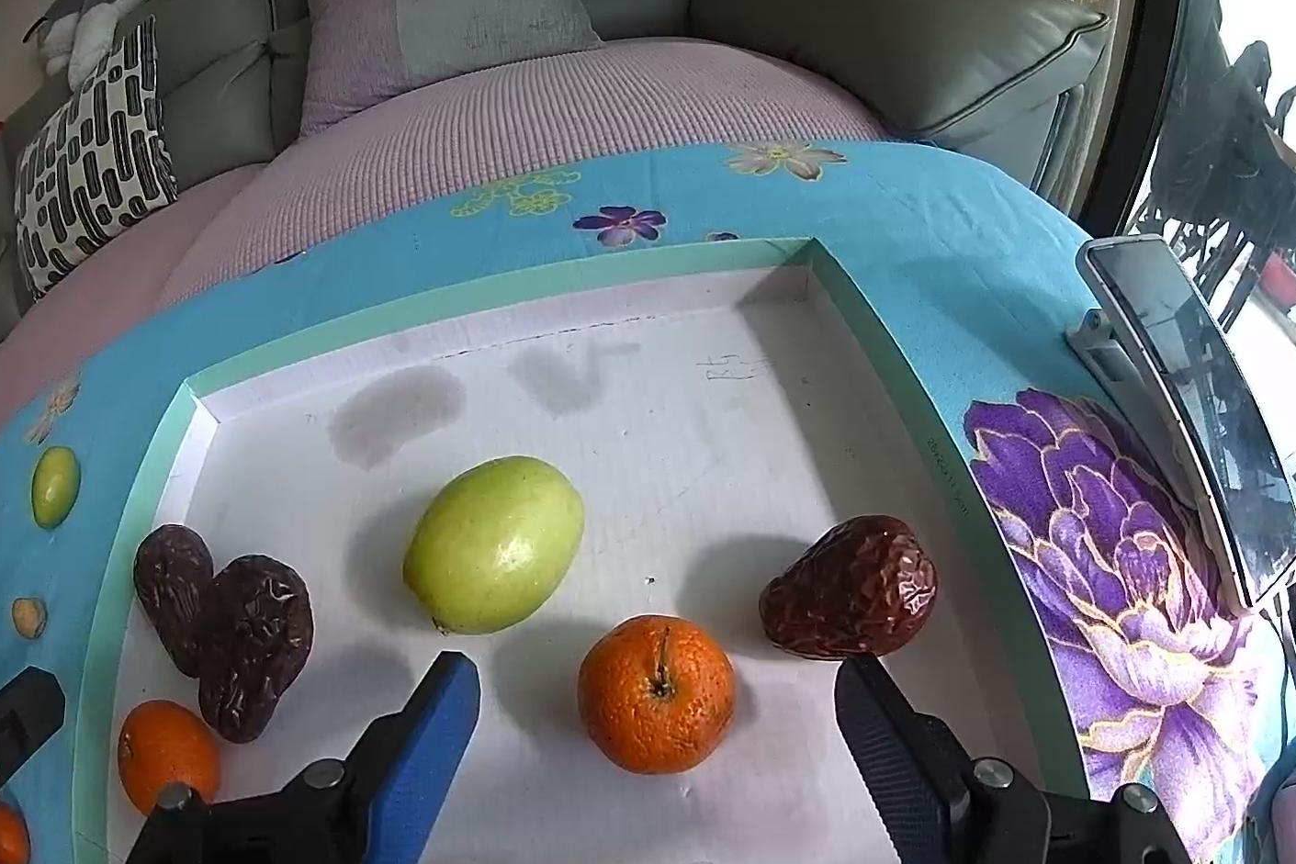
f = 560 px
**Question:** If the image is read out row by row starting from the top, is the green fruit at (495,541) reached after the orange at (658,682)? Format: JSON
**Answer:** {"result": "no"}

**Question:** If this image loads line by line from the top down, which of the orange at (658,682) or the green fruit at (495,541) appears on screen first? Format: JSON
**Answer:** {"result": "the green fruit"}

